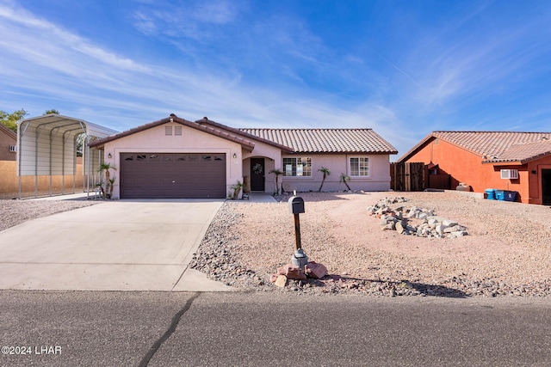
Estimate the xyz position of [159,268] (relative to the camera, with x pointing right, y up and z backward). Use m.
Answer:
(-2.27, -1.67, -6.20)

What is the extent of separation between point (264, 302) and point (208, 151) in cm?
1261

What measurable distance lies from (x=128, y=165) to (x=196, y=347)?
48.1 feet

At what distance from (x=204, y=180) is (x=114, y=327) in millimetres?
12762

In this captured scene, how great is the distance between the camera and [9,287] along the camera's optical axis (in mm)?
5203

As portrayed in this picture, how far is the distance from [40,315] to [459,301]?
228 inches

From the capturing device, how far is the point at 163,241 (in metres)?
8.00

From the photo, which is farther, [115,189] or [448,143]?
[448,143]

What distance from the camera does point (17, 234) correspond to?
27.2ft

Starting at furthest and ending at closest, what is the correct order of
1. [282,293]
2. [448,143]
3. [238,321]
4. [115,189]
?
[448,143], [115,189], [282,293], [238,321]

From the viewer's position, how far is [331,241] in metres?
8.11

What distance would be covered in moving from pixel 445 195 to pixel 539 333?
52.4ft

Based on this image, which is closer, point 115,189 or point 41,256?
point 41,256

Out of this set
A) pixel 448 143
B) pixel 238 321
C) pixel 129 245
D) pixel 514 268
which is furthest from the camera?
pixel 448 143

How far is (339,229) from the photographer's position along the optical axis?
9.16 meters

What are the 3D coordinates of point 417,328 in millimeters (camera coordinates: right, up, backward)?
(1696, -1732, -3766)

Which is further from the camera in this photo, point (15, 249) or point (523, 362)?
point (15, 249)

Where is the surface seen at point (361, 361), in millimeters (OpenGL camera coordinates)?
(835, -1738, -3084)

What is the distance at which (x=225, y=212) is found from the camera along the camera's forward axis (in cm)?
1170

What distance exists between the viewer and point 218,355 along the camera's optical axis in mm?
3180

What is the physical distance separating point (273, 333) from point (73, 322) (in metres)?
2.49

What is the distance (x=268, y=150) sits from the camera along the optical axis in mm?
19766

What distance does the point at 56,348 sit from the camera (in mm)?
3307
